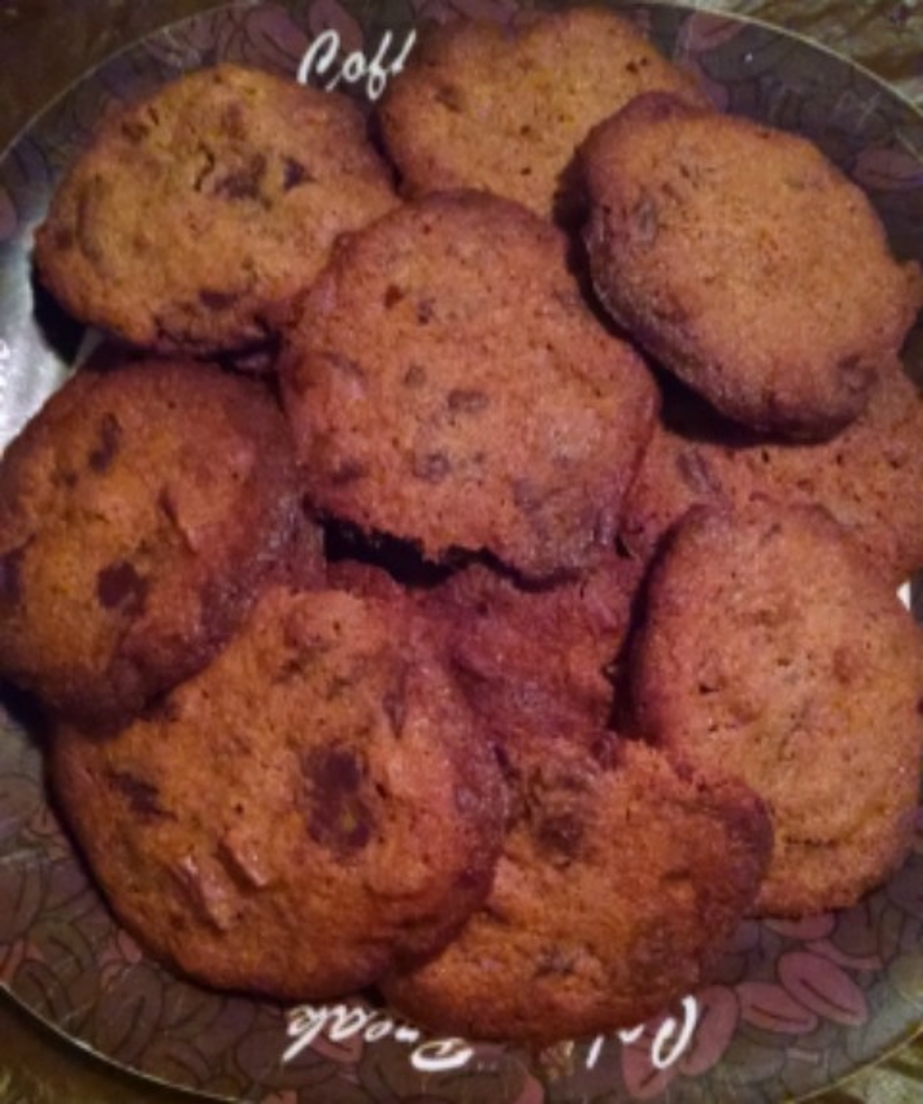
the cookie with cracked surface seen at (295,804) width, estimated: 6.7 centimeters
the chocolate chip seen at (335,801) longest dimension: 1.7 centimeters
